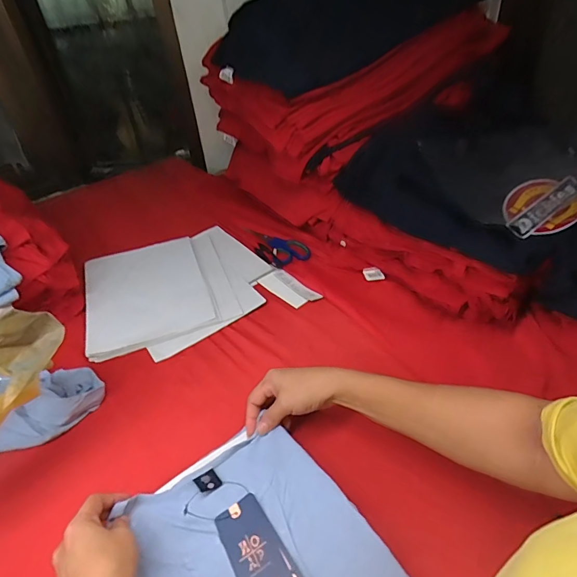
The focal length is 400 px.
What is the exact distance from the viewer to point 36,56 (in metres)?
1.106

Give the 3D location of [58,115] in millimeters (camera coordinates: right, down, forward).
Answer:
(-686, -518, 1193)

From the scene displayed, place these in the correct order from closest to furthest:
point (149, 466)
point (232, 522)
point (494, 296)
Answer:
point (232, 522) → point (149, 466) → point (494, 296)

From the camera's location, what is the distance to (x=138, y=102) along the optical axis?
1.303 meters

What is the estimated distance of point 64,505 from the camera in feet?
1.561

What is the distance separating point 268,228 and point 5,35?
0.906 meters

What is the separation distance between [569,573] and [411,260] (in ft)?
1.612

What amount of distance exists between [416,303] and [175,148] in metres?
1.091

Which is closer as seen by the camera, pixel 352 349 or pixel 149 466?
pixel 149 466

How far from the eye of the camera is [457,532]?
42.4 cm

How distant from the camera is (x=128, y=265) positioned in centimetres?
78.6

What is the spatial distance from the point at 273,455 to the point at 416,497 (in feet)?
0.559

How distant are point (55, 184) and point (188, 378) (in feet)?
3.402

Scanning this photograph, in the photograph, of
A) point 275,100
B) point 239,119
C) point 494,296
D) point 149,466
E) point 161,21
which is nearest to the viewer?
point 149,466

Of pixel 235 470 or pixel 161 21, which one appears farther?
pixel 161 21

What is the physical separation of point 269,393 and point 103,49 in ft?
3.873

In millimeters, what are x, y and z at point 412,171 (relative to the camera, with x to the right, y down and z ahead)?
(234, -220, 753)

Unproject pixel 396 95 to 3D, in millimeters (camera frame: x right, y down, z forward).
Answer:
(231, -413, 853)

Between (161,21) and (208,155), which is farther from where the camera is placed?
(208,155)

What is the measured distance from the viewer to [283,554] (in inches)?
14.55

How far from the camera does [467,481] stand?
0.454 metres

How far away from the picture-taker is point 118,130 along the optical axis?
55.95 inches

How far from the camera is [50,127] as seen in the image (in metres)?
1.201
